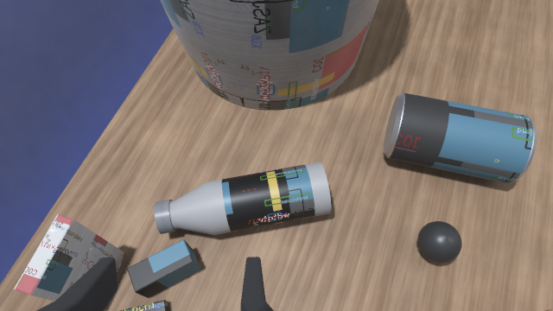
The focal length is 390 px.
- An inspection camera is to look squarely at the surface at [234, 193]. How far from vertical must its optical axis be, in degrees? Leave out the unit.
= 1
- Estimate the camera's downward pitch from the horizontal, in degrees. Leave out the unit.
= 62
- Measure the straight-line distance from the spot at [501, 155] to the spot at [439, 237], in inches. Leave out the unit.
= 3.7
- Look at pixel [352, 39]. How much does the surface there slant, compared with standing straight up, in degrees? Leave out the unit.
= 5
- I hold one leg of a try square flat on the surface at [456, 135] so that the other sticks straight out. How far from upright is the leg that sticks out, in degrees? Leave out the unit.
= 30
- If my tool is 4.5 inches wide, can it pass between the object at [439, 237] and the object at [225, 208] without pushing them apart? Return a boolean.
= False
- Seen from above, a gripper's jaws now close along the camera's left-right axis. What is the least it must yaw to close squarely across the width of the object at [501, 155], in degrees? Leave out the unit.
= 72
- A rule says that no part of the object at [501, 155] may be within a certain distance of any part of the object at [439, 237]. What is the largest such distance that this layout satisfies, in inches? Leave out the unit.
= 2.1
